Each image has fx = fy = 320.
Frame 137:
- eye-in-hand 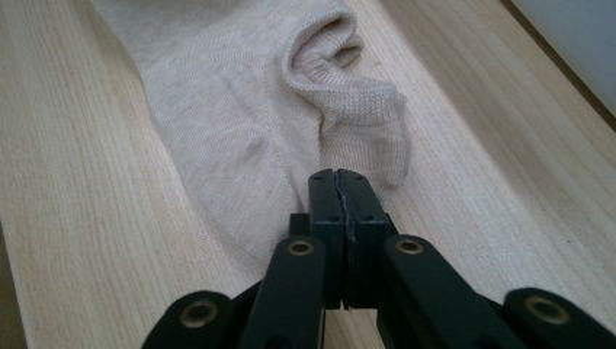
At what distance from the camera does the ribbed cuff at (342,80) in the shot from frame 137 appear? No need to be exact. 11 centimetres
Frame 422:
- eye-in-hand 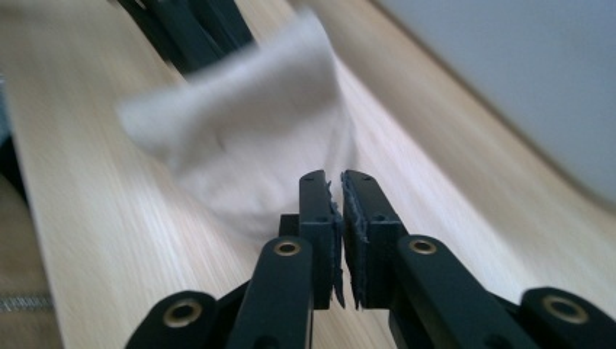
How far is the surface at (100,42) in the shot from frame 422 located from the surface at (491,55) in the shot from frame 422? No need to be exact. 22 centimetres
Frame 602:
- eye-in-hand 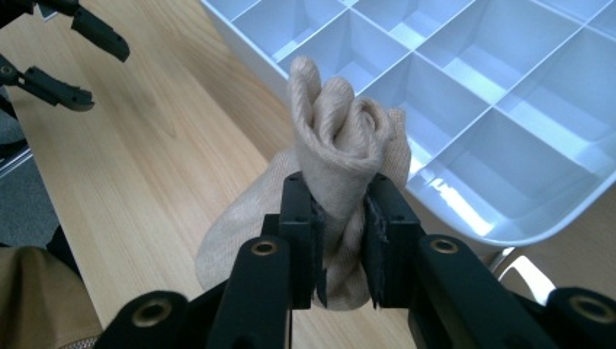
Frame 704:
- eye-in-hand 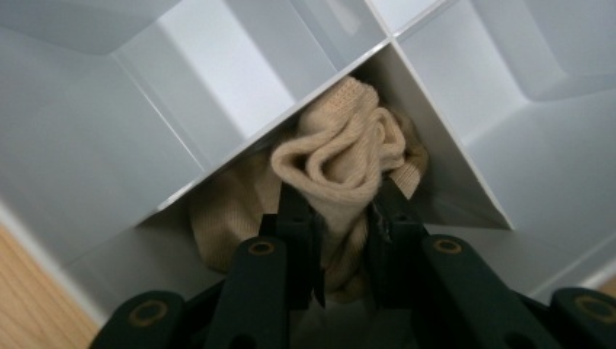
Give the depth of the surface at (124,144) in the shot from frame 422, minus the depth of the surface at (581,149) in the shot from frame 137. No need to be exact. 5 centimetres
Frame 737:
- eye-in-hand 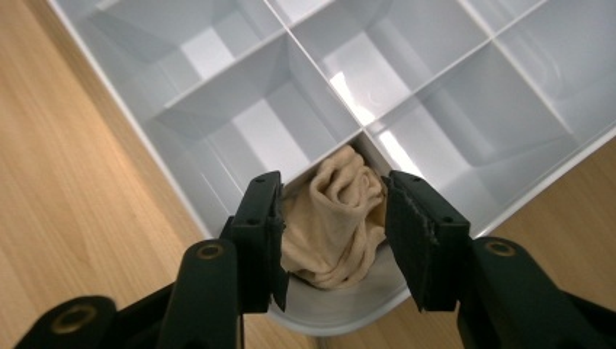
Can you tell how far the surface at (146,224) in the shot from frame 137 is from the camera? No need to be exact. 12 centimetres
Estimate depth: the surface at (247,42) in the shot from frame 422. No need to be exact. 12 centimetres
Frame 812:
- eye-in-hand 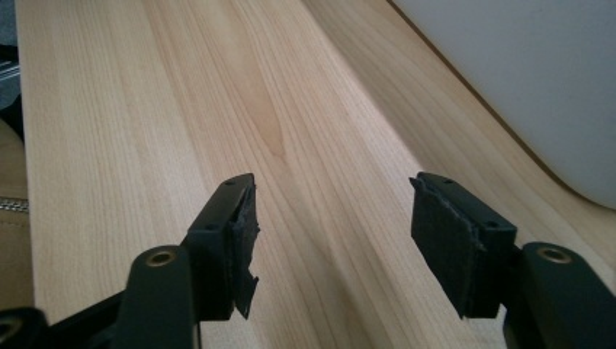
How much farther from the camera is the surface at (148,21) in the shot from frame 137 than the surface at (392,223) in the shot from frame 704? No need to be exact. 7 centimetres
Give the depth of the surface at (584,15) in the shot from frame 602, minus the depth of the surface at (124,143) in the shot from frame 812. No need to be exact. 9 centimetres
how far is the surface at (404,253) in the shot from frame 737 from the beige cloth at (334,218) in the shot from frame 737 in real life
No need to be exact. 5 centimetres
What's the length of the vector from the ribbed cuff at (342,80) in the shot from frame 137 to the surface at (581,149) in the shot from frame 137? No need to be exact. 9 centimetres
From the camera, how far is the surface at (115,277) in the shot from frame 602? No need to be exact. 25 centimetres
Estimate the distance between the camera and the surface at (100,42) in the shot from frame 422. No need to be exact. 20 centimetres
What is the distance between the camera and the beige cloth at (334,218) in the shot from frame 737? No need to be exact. 14 centimetres
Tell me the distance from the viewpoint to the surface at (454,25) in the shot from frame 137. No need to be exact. 13 centimetres
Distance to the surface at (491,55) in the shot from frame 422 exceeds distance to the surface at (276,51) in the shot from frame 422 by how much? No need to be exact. 4 centimetres
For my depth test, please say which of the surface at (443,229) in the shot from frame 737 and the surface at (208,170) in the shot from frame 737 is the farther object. The surface at (208,170) in the shot from frame 737
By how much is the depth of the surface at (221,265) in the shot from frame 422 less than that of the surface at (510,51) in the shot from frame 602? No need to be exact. 10 centimetres
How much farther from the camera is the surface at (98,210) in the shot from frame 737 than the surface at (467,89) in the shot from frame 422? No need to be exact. 3 centimetres
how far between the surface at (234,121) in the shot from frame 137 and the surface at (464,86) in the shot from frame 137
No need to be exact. 9 centimetres
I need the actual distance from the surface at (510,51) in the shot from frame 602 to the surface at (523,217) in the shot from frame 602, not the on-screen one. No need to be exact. 13 centimetres
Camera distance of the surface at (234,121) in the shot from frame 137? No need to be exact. 13 centimetres
